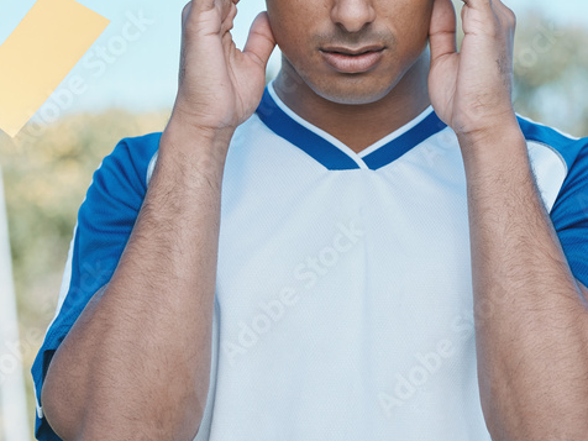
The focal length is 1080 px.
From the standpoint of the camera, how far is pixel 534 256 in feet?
5.73

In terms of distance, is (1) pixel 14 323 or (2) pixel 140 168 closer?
(2) pixel 140 168

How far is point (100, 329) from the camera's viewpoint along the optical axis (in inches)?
72.1

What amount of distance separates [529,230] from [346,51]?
0.53m

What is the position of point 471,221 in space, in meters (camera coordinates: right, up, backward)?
(0.30, 0.00, -1.79)

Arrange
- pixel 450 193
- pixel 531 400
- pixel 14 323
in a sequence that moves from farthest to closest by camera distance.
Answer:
pixel 14 323, pixel 450 193, pixel 531 400

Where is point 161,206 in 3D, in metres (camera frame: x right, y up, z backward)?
(-0.23, 0.02, -1.86)

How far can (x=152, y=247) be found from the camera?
1.83 meters

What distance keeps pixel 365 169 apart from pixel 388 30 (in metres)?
0.27

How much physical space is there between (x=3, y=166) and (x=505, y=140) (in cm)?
991

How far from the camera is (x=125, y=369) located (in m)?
1.81

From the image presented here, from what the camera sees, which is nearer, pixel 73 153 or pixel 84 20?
pixel 84 20

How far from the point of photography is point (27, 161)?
11084mm

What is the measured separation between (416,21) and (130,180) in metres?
0.64

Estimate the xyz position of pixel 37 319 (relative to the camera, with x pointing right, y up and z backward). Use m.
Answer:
(-2.56, -0.98, -10.98)

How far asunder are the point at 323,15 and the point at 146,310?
0.65 m

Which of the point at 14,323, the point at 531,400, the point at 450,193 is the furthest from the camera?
the point at 14,323

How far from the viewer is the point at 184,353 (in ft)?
5.95

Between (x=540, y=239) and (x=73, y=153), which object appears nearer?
(x=540, y=239)

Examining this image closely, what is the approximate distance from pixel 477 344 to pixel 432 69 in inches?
20.7

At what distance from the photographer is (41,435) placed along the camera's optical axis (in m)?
2.09

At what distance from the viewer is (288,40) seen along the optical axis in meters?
2.09

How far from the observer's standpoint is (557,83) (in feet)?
32.7
